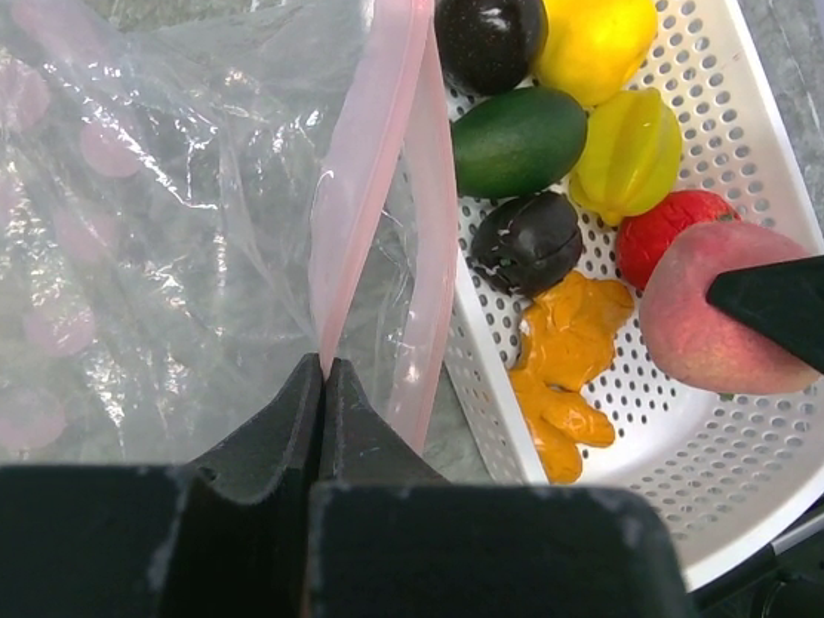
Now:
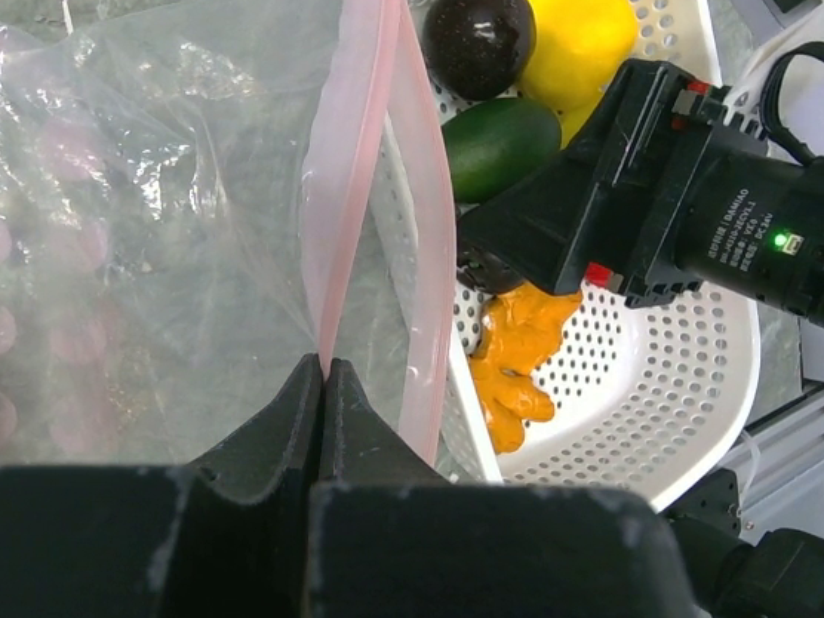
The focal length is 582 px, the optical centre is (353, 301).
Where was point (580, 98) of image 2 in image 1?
[602, 88]
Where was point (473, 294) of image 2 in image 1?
[508, 302]
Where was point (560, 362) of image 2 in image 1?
[617, 383]
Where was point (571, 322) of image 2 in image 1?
[624, 337]
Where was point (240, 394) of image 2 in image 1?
[251, 406]
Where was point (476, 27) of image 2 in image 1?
[483, 13]
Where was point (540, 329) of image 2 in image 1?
[587, 337]
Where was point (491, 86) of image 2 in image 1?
[505, 74]
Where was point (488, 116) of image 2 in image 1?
[504, 103]
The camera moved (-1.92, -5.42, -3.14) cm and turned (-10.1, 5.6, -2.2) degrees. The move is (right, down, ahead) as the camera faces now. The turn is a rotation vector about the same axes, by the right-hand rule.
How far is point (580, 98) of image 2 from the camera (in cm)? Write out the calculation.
Match in image 1: (602, 88)
Lens distortion: small
Corrected for the turn = (602, 88) rotated by (10.1, -5.6, 2.2) degrees = (565, -17)
Disparity in y = -17 - 98 = -115 px
Pixels from centre = -17 - 301 = -318 px
Depth = (focal length * move down - pixels from centre * move ahead) / disparity = (582 * (-5.42) - (-318) * (-3.14)) / (-115) = (-3154.44 - 998.52) / (-115) = -4152.96 / (-115) = 36.1 cm
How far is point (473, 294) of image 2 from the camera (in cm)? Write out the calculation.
Match in image 1: (508, 302)
Lens distortion: small
Corrected for the turn = (508, 302) rotated by (10.1, -5.6, 2.2) degrees = (452, 204)
Disparity in y = 204 - 294 = -90 px
Pixels from centre = 204 - 301 = -97 px
Depth = (focal length * move down - pixels from centre * move ahead) / disparity = (582 * (-5.42) - (-97) * (-3.14)) / (-90) = (-3154.44 - 304.58) / (-90) = -3459.02 / (-90) = 38.4 cm
